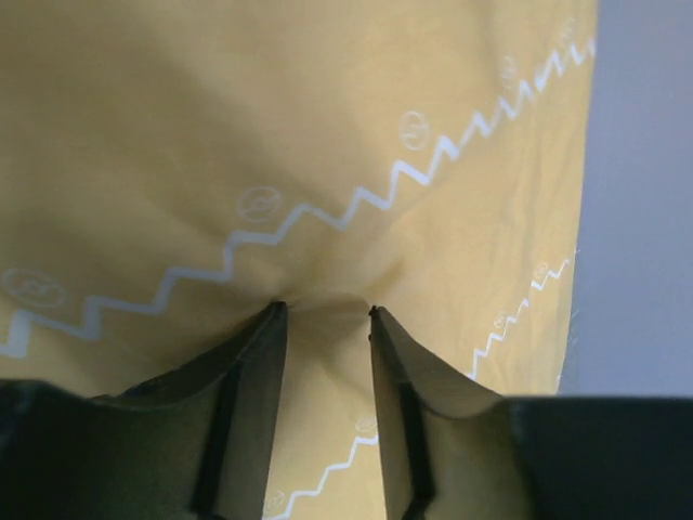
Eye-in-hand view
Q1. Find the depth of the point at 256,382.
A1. about 10.2 centimeters

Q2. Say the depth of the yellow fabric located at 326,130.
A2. about 11.1 centimeters

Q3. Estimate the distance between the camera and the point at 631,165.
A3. about 43.6 centimeters

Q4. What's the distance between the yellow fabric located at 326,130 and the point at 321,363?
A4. about 8.4 centimeters

